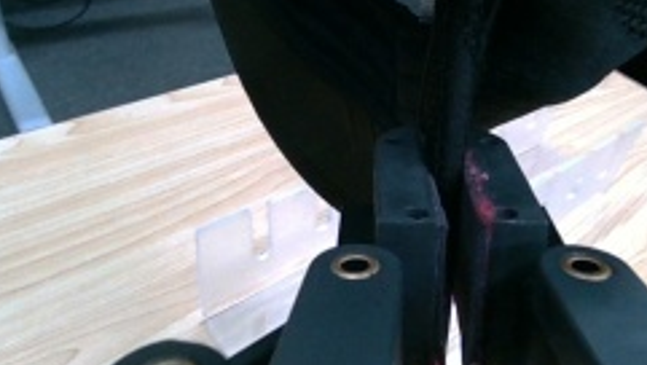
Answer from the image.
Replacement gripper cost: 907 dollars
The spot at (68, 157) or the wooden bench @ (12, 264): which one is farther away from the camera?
Of the spot at (68, 157) and the wooden bench @ (12, 264), the more remote from the camera is the spot at (68, 157).

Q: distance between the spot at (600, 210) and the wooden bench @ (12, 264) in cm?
Between the spot at (600, 210) and the wooden bench @ (12, 264), the distance is 37.0cm.

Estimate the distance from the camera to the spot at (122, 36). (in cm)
From where the picture was taken, the spot at (122, 36) is about 170.7cm away.

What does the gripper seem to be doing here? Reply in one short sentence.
The gripper seems to be holding a large dark object above a table.

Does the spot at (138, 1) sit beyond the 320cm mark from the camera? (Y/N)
N.

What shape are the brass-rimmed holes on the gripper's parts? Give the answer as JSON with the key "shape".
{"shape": "round"}

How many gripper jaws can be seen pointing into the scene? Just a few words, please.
Two jaws

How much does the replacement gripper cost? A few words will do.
907 dollars

